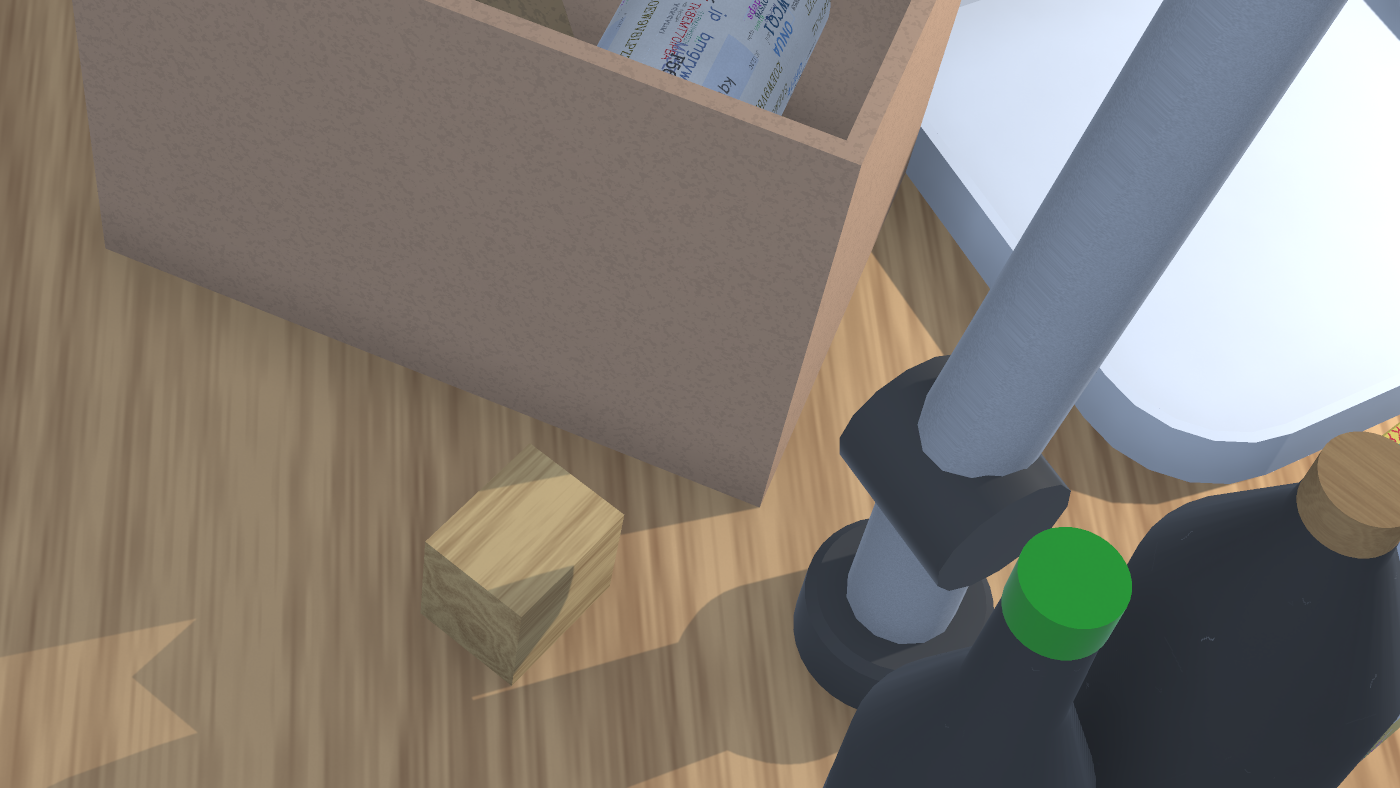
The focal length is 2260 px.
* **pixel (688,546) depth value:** 92.0 cm.
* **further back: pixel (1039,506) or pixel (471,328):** Pixel (471,328).
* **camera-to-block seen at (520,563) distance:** 84.1 cm.
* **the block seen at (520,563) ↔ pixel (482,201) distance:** 13.6 cm.
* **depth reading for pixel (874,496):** 80.7 cm.
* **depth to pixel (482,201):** 84.5 cm.
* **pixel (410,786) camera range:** 84.5 cm.
